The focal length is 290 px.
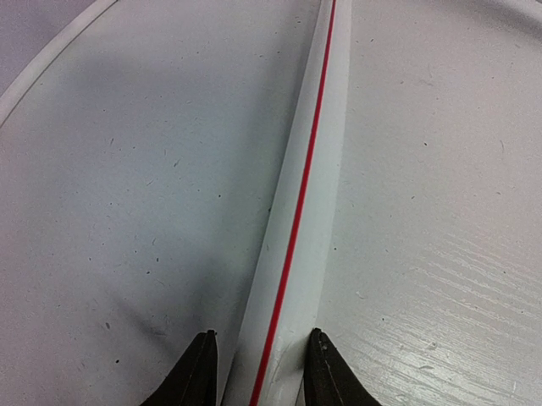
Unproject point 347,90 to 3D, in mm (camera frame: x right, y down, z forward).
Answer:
(51, -66, 162)

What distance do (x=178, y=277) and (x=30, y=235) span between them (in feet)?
0.413

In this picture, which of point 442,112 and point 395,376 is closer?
point 395,376

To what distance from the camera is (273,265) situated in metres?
0.117

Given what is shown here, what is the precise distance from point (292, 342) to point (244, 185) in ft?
0.251

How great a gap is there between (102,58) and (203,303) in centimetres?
28.2

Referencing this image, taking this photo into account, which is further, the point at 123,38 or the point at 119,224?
the point at 123,38

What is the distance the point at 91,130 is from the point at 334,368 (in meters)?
0.218

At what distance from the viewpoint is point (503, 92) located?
0.467 ft

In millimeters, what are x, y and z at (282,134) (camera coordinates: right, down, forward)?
(10, -34, 153)

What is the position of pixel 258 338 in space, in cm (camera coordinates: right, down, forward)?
(-0.2, 5.4, 10.2)

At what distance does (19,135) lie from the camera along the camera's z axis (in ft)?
0.734

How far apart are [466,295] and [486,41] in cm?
22.0

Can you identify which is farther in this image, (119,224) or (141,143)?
(141,143)

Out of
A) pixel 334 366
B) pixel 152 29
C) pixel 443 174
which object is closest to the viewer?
pixel 334 366

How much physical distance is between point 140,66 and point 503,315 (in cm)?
30.3

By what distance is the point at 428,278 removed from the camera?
0.339 feet

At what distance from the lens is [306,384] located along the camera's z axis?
0.087 m

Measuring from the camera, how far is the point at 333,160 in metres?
0.138

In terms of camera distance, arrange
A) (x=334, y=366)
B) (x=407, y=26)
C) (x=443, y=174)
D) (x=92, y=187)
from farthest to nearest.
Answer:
1. (x=407, y=26)
2. (x=92, y=187)
3. (x=443, y=174)
4. (x=334, y=366)

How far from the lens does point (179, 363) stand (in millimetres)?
69

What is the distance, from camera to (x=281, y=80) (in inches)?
6.92

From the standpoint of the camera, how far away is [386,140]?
5.51 inches
